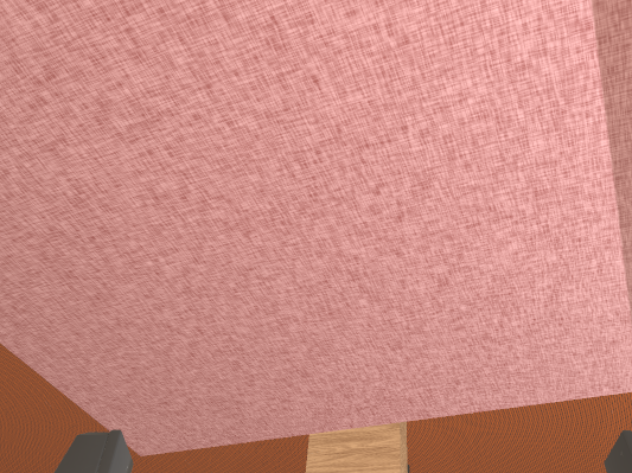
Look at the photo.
The spot at 75,251 appears at a camera distance of 0.628 m.
Along the camera's viewing axis, the spot at 32,153 is 0.539 m out.
Of the spot at 293,414 and the spot at 319,139, nearest the camera position is the spot at 319,139.
The nearer to the camera, of the spot at 457,443 and the spot at 521,199, is the spot at 521,199.
Relative to the camera, the spot at 464,223 sits at a depth of 0.552 m.
